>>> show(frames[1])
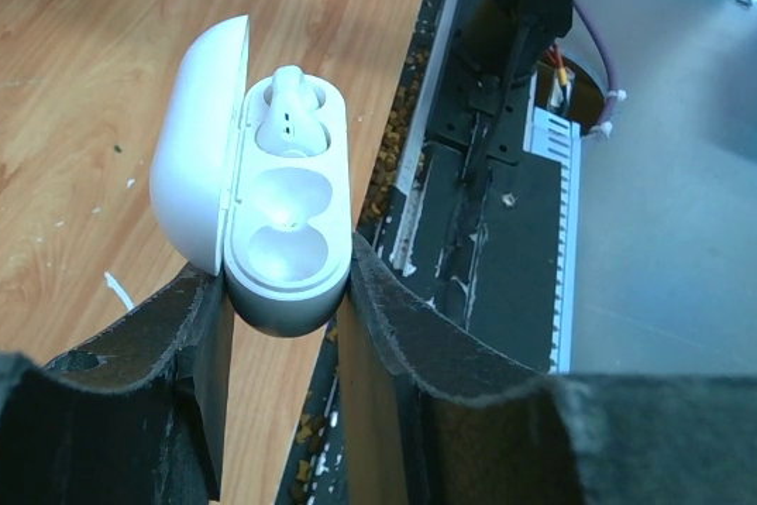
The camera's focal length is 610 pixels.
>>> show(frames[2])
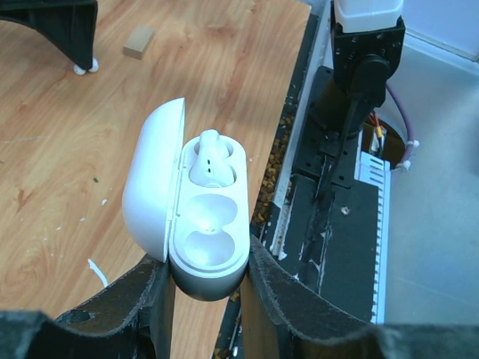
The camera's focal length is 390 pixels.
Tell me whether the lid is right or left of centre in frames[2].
left
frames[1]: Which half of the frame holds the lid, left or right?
left
